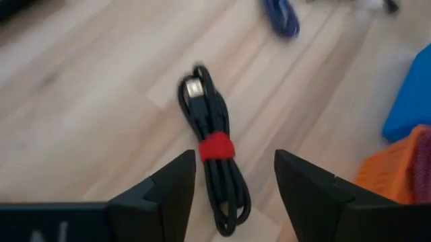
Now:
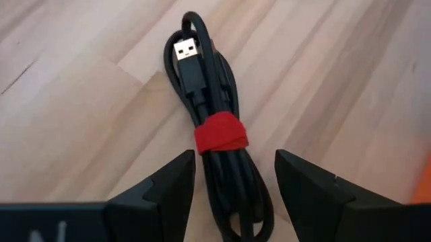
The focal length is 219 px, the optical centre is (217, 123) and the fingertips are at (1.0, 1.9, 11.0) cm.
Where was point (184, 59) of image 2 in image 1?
[193, 94]
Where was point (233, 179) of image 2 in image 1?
[225, 179]
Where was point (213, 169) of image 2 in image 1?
[211, 172]
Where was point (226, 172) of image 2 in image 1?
[220, 174]
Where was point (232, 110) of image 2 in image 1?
[225, 131]
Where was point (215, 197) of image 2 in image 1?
[212, 189]
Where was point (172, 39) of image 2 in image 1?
[185, 77]
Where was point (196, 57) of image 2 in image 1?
[202, 94]
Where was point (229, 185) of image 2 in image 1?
[221, 181]
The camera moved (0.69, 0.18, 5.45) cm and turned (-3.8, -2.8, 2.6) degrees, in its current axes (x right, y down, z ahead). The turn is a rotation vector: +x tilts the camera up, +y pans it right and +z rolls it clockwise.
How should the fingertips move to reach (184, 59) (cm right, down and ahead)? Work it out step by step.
In image 1: (193, 94)
Lens distortion: small
Corrected for the turn = (193, 94) rotated by (3.8, 2.8, -2.6) degrees = (202, 80)
Shift in y = 80 − 59 = 21 px
Pixels from centre = 80 − 123 = -43 px
Depth = (focal length × move down − pixels from centre × move ahead) / shift = (219 × 0.18 − (-43) × 5.45) / 21 = (39.42 − (-234.35)) / 21 = 273.77 / 21 = 13.0 cm
Right of the camera = (x − centre x) × depth / focal length = (184 − 217) × 13.0 / 219 = -2.0 cm
Down from the camera = (y − centre y) × depth / focal length = (59 − 123) × 13.0 / 219 = -3.8 cm
Offset = (right, down, depth) − fingertips = (-2.0, -3.8, 13.0) − (1.0, 1.9, 11.0) = (-3.0, -5.7, 2.0) cm
Between the fingers? no
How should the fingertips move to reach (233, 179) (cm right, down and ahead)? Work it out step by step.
In image 1: (225, 179)
Lens distortion: small, but the shift is too small to rely on once the turn is undone
Estimated depth ≈ 10.4 cm
Right of the camera = (x − centre x) × depth / focal length = (233 − 217) × 10.4 / 219 = 0.8 cm
Down from the camera = (y − centre y) × depth / focal length = (179 − 123) × 10.4 / 219 = 2.7 cm
Offset = (right, down, depth) − fingertips = (0.8, 2.7, 10.4) − (1.0, 1.9, 11.0) = (-0.2, 0.8, -0.6) cm
Between the fingers? yes
